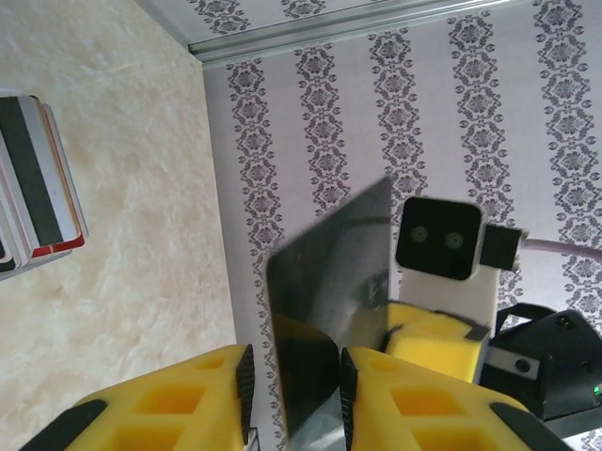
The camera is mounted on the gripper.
**Estimate the depth separation of pixel (x=459, y=167) relative to pixel (x=307, y=372). [inches] Return JSON.**
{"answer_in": 22}

**Estimate the depth separation of pixel (x=482, y=170) relative to pixel (x=192, y=276). [inches] Return JSON.**
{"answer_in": 3}

**Estimate the depth separation of pixel (x=536, y=81) relative to pixel (x=439, y=210). [inches] Return JSON.**
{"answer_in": 16}

**Measure pixel (x=192, y=276) to pixel (x=307, y=372), straight line. [inches] Return JSON.**
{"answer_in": 19}

**How far is pixel (x=439, y=210) from pixel (x=536, y=81) in inches? Return JSON.**
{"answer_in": 23}

**Depth reading at pixel (x=568, y=110) in inches? Return JSON.**
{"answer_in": 23}

**what is distance between pixel (x=482, y=170) and pixel (x=568, y=110)
[inches] Return JSON.**
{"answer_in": 6}

